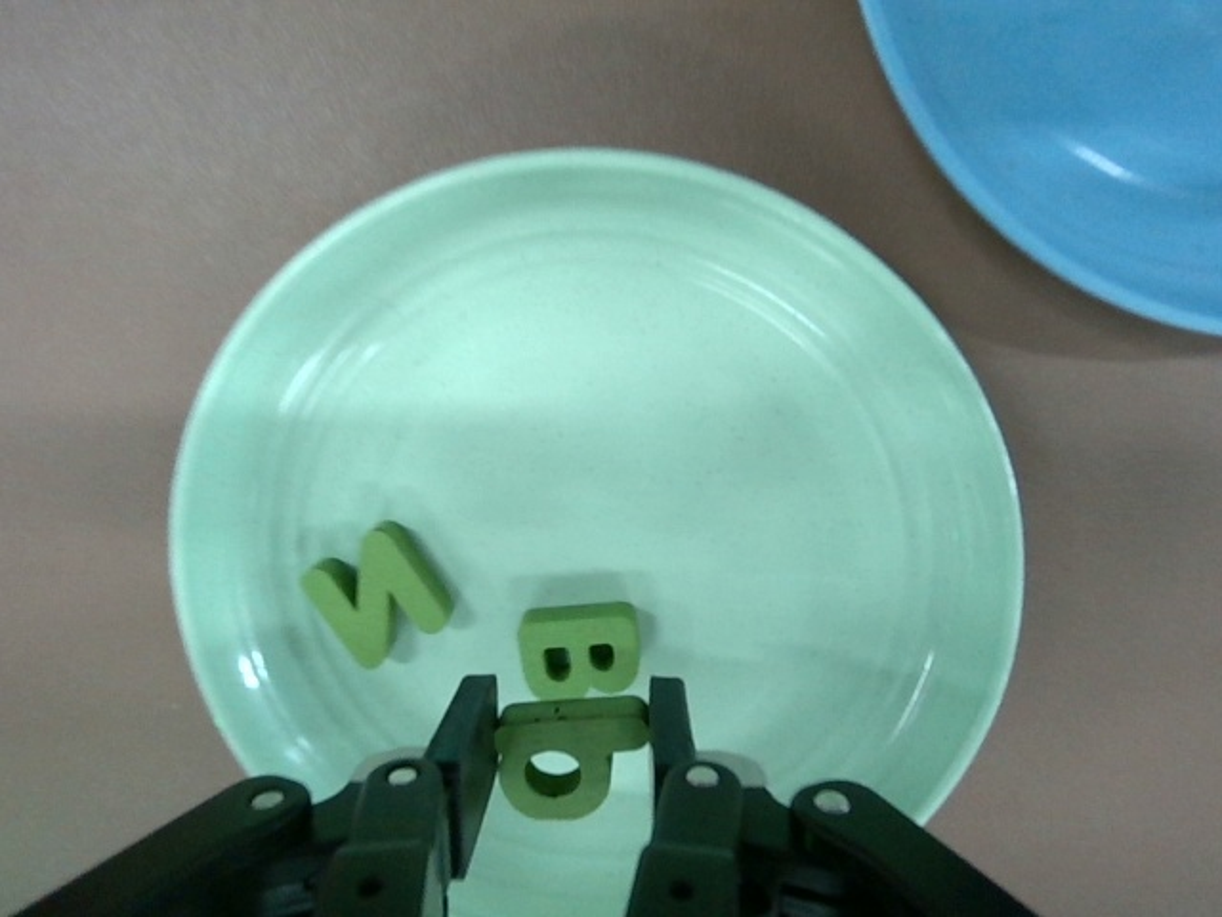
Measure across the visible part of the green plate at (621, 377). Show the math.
Actual size ≈ 18.6 cm
Edge pixels: (181, 462), (1014, 494)
Apparent size = √((1014 - 181)² + (494 - 462)²) = 834 px
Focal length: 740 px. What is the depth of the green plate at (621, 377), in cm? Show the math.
Distance from the camera = focal length × actual size / apparent size = 740 × 18.6 / 834 = 16.5 cm
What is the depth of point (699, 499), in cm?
18.7
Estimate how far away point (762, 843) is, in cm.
10.8
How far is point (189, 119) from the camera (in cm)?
17.9
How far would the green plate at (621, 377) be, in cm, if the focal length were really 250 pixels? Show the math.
Distance from the camera = focal length × actual size / apparent size = 250 × 18.6 / 834 = 5.6 cm
